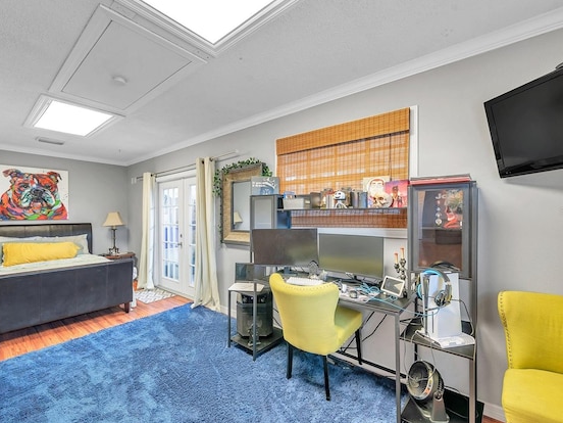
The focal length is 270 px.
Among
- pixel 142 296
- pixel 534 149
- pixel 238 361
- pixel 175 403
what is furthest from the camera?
pixel 142 296

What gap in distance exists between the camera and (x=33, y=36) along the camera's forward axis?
5.48 feet

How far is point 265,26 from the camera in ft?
5.46

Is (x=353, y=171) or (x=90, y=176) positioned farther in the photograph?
(x=90, y=176)

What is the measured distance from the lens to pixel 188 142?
4.16 meters

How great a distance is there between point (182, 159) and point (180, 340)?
2705mm

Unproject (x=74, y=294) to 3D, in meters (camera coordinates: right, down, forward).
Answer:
(-2.53, 1.02, 3.22)

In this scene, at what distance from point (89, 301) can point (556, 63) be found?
483cm

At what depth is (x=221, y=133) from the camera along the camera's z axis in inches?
144

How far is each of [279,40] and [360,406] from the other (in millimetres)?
2572

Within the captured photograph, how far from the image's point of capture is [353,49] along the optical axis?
6.43 feet

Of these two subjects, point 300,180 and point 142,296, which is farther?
point 142,296

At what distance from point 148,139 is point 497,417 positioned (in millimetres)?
4743

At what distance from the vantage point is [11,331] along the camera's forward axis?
2981 mm

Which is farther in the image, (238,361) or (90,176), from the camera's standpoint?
(90,176)

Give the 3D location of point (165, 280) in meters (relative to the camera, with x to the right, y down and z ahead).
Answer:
(-2.10, 1.24, 4.84)

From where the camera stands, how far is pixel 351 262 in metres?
2.36

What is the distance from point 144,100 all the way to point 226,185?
138cm

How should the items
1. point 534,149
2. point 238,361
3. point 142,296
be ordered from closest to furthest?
point 534,149
point 238,361
point 142,296

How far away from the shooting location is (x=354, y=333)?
241 centimetres

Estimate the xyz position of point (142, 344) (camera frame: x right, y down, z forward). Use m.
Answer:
(-1.45, 1.38, 2.77)

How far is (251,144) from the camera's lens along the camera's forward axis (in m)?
3.32

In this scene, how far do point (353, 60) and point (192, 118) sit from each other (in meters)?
1.95
